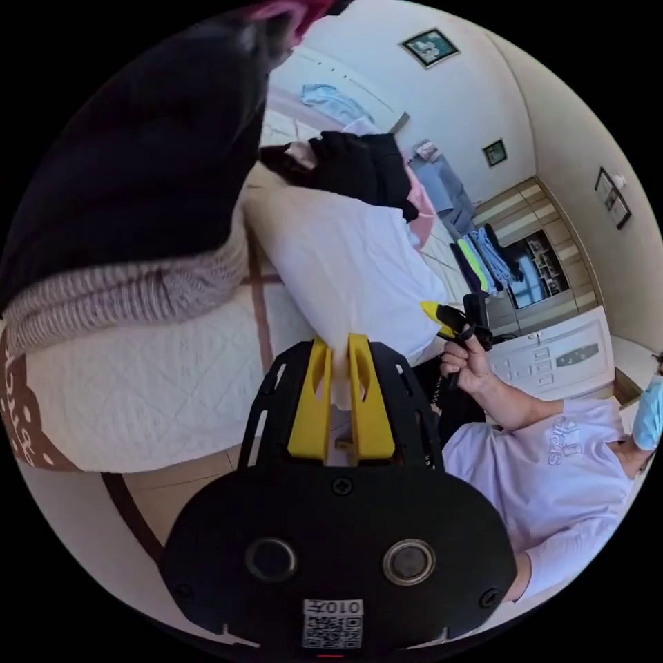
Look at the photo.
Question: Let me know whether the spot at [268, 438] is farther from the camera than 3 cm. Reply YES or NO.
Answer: YES

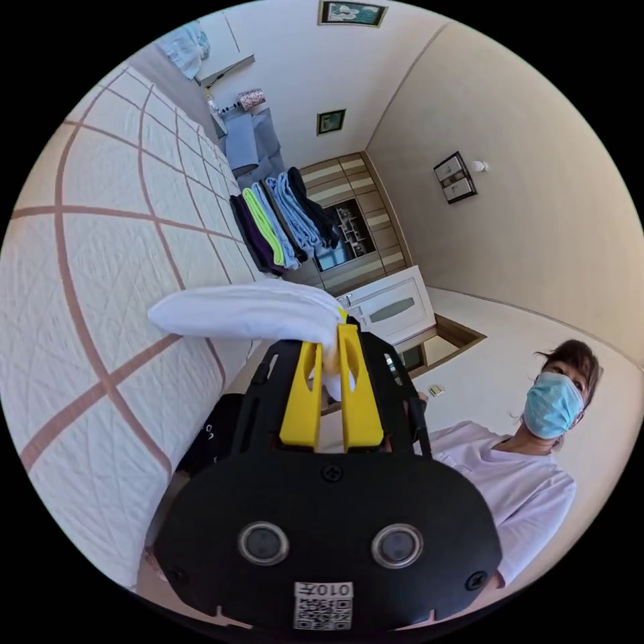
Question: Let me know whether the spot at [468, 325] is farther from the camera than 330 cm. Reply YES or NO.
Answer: NO

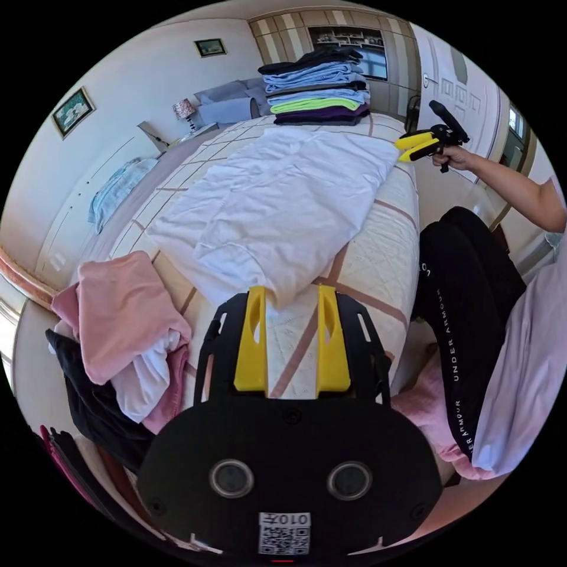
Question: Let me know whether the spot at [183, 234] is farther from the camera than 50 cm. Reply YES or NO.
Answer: NO

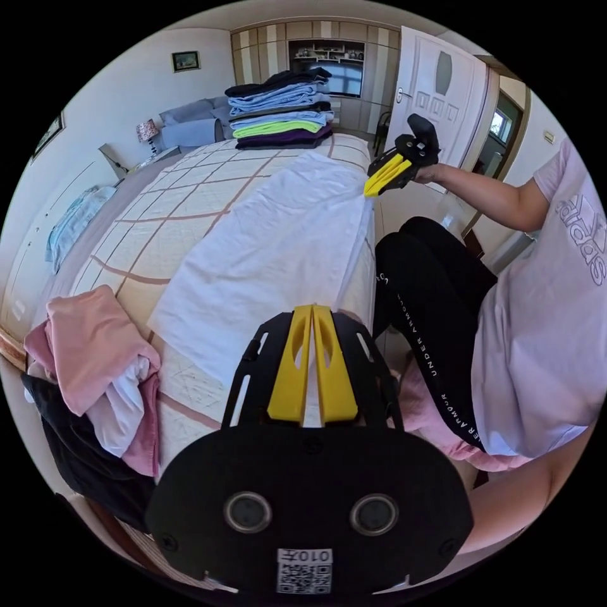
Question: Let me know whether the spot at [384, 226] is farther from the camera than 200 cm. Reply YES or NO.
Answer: NO

